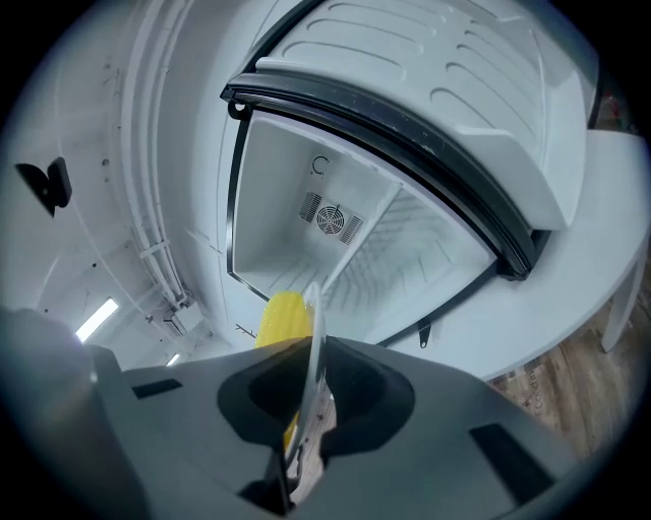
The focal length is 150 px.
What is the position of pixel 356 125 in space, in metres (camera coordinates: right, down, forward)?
(0.034, -0.127, 0.113)

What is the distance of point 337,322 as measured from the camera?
41.4 cm

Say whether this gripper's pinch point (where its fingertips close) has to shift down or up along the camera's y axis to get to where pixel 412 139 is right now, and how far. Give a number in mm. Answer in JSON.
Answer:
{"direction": "up", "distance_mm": 157}

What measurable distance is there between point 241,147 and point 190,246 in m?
2.292

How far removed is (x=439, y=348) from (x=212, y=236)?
6.366 feet

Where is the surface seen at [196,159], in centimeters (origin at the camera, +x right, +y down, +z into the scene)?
(-111.8, -92.5, 101.3)

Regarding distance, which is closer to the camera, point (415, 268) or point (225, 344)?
point (415, 268)

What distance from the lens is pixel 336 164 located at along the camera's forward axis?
0.349 metres

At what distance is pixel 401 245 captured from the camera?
15.69 inches

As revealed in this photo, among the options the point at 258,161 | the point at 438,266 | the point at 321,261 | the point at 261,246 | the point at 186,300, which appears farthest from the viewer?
the point at 186,300

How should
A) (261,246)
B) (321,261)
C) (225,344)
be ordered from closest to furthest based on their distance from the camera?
(261,246)
(321,261)
(225,344)

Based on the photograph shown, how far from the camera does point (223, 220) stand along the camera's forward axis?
1292 mm

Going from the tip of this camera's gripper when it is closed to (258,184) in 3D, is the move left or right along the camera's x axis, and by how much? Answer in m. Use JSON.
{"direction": "left", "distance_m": 0.116}

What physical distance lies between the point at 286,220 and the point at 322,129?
35.3cm

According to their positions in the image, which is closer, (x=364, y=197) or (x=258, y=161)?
(x=258, y=161)

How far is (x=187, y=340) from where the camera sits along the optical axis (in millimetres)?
2961

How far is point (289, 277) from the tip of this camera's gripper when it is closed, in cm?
36.0

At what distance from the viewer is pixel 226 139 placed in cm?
85.0

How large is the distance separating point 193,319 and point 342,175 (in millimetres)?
3931

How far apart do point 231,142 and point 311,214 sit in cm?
103.5

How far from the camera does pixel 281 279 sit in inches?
17.28

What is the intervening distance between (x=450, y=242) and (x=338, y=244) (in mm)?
301

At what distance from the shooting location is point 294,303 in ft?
0.470

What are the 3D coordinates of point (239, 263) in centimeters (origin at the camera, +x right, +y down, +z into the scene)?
(-21.6, 0.5, 38.5)

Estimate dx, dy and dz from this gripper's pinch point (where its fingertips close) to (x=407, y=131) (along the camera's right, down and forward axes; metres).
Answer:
(0.080, -0.163, -0.010)

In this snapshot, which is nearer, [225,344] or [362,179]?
[362,179]

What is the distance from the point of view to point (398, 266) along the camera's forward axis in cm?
42.9
